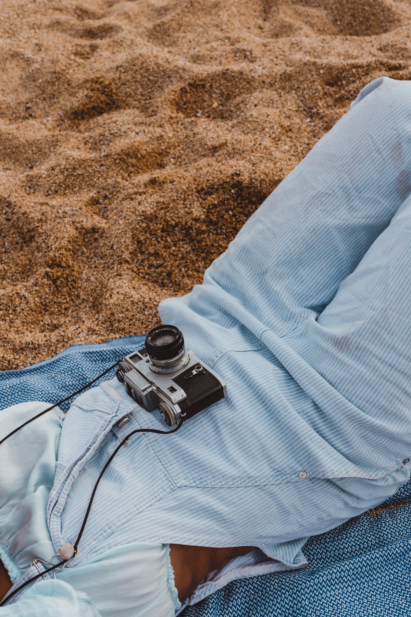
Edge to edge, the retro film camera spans 12.3 cm.
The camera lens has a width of 4.8 cm.
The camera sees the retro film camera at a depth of 90.0 cm.
